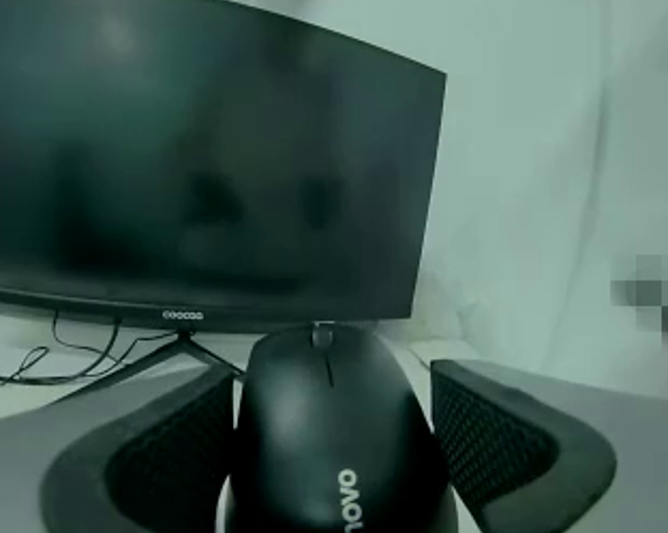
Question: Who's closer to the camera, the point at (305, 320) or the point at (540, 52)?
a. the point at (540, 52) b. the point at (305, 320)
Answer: b. the point at (305, 320)

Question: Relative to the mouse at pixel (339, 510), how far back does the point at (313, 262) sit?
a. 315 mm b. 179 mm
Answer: a. 315 mm

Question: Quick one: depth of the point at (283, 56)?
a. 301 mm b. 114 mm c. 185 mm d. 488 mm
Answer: a. 301 mm

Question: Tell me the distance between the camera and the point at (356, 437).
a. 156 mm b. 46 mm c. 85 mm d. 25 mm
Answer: c. 85 mm

